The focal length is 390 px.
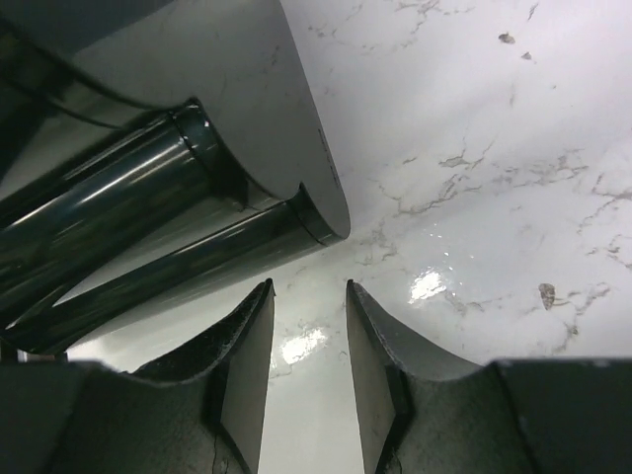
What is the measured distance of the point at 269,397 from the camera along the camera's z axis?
0.650 ft

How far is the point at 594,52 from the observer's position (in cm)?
17.1

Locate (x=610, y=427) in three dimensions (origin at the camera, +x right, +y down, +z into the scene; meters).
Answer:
(0.024, 0.015, 0.031)

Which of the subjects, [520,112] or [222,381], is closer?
[222,381]

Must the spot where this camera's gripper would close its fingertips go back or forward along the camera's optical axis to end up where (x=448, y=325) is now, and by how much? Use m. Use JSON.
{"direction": "forward", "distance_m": 0.023}

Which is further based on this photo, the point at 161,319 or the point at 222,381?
the point at 161,319

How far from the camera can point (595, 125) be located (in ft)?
0.54

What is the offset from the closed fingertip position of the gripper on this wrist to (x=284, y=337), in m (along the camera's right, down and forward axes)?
(-0.013, 0.031, 0.053)

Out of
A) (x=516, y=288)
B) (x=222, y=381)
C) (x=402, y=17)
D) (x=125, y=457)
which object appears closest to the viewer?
(x=125, y=457)

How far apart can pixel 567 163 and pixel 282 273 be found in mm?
144

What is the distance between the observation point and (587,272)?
15.5 cm

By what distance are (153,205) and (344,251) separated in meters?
0.11

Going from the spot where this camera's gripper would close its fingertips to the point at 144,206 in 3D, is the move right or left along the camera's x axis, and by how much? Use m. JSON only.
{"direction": "left", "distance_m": 0.050}

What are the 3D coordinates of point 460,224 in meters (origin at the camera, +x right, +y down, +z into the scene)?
(0.068, -0.006, 0.179)

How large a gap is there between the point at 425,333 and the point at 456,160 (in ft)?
0.27

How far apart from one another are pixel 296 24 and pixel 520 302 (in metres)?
0.21

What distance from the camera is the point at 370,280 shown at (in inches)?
7.48

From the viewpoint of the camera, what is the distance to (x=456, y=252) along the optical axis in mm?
177

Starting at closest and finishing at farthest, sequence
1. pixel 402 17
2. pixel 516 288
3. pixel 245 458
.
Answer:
1. pixel 245 458
2. pixel 516 288
3. pixel 402 17

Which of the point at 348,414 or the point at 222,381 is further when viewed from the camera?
the point at 348,414

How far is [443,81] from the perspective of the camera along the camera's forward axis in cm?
19.7

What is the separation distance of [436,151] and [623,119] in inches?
3.00

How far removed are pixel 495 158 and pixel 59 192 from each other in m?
0.17

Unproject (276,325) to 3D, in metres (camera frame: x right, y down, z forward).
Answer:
(-0.020, 0.046, 0.205)

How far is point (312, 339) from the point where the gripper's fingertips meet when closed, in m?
0.06

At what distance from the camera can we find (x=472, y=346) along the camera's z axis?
16.6cm

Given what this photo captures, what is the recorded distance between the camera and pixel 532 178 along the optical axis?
0.17m
